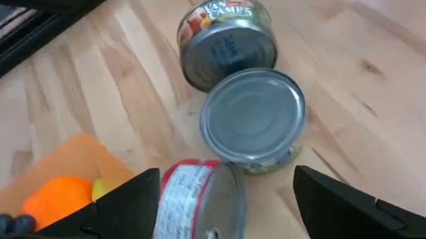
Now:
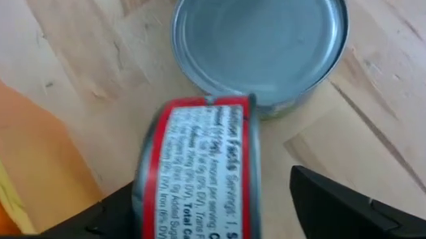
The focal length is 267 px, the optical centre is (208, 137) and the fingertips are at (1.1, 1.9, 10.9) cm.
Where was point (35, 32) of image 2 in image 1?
[124, 120]
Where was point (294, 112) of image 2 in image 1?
[282, 168]
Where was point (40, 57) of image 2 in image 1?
[126, 135]
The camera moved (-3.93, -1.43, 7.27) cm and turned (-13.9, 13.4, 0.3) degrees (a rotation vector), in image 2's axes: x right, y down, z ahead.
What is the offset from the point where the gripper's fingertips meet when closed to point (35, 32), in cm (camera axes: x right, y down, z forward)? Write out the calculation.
In image 1: (124, 120)
Lens distortion: small
Corrected for the turn = (124, 120) rotated by (13.9, -13.4, -0.3) degrees = (41, 47)
Disparity in y = 47 − 32 = 15 px
Pixels from centre = 47 − 137 = -90 px
Depth = (focal length × move down − pixels from centre × move ahead) / disparity = (267 × (-1.43) − (-90) × 7.27) / 15 = (-381.81 − (-654.3)) / 15 = 272.49 / 15 = 18.2 cm
Right of the camera ≈ -12.0 cm
Down from the camera ≈ -7.2 cm
Offset = (right, down, depth) − fingertips = (-12.0, -7.2, 18.2) − (1.1, 1.9, 10.9) = (-13.1, -9.1, 7.3) cm
Would closing now pinch that exact spot? no
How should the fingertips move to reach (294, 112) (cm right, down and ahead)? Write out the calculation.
In image 1: (282, 168)
Lens distortion: small
Corrected for the turn = (282, 168) rotated by (13.9, -13.4, -0.3) degrees = (218, 102)
Disparity in x = 218 − 294 = -76 px
Pixels from centre = 218 − 208 = 10 px
Depth = (focal length × move right − pixels from centre × move ahead) / disparity = (267 × (-3.93) − 10 × 7.27) / (-76) = (-1049.31 − 72.7) / (-76) = -1122.01 / (-76) = 14.8 cm
Right of the camera = (x − centre x) × depth / focal length = (294 − 208) × 14.8 / 267 = 4.8 cm
Down from the camera = (y − centre y) × depth / focal length = (112 − 137) × 14.8 / 267 = -1.4 cm
Offset = (right, down, depth) − fingertips = (4.8, -1.4, 14.8) − (1.1, 1.9, 10.9) = (3.7, -3.3, 3.9) cm
Would closing now pinch that exact spot? no
